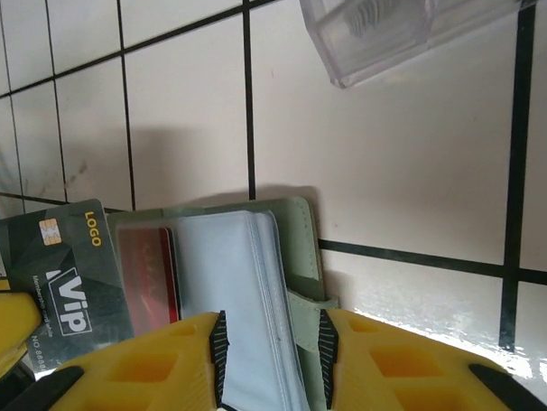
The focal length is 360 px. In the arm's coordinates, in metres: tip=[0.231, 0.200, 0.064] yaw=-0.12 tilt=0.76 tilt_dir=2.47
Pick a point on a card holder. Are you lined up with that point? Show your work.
Card holder: at (230, 270)
Where the gripper would land, going straight down: (361, 277)
Offset right in the picture ≈ -0.054 m
Offset up in the picture ≈ -0.002 m
Picture right, in the arm's axes = (cos(yaw), sin(yaw)) = (cos(-0.12), sin(-0.12)) = (0.993, -0.120)
Picture up, in the arm's axes = (-sin(yaw), cos(yaw)) = (0.120, 0.993)
Move = offset right · picture right + offset up · picture up = -0.054 · (0.993, -0.120) + (-0.002) · (0.120, 0.993) = (-0.054, 0.004) m
Target = tip + move = (0.231, 0.200) + (-0.054, 0.004) = (0.177, 0.204) m
Length of the move = √((-0.054)² + 0.004²) = 0.054 m
Lined up (within 0.02 m)? 0.054 ≥ 0.02, so no
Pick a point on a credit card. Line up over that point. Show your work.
Credit card: at (150, 284)
Where the gripper would land, going straight down: (361, 277)
Offset right in the picture ≈ -0.123 m
Offset up in the picture ≈ -0.024 m
Picture right, in the arm's axes = (cos(yaw), sin(yaw)) = (cos(-0.12), sin(-0.12)) = (0.993, -0.120)
Picture up, in the arm's axes = (-sin(yaw), cos(yaw)) = (0.120, 0.993)
Move = offset right · picture right + offset up · picture up = -0.123 · (0.993, -0.120) + (-0.024) · (0.120, 0.993) = (-0.125, -0.009) m
Target = tip + move = (0.231, 0.200) + (-0.125, -0.009) = (0.106, 0.191) m
Length of the move = √((-0.125)² + (-0.009)²) = 0.125 m
Lined up already (within 0.02 m)? 0.125 ≥ 0.02, so no
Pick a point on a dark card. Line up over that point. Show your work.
Dark card: at (58, 255)
Where the gripper would land, going straight down: (361, 277)
Offset right in the picture ≈ -0.111 m
Offset up in the picture ≈ 0.006 m
Picture right, in the arm's axes = (cos(yaw), sin(yaw)) = (cos(-0.12), sin(-0.12)) = (0.993, -0.120)
Picture up, in the arm's axes = (-sin(yaw), cos(yaw)) = (0.120, 0.993)
Move = offset right · picture right + offset up · picture up = -0.111 · (0.993, -0.120) + 0.006 · (0.120, 0.993) = (-0.110, 0.019) m
Target = tip + move = (0.231, 0.200) + (-0.110, 0.019) = (0.121, 0.219) m
Length of the move = √((-0.110)² + 0.019²) = 0.112 m
Lined up already (within 0.02 m)? 0.112 ≥ 0.02, so no
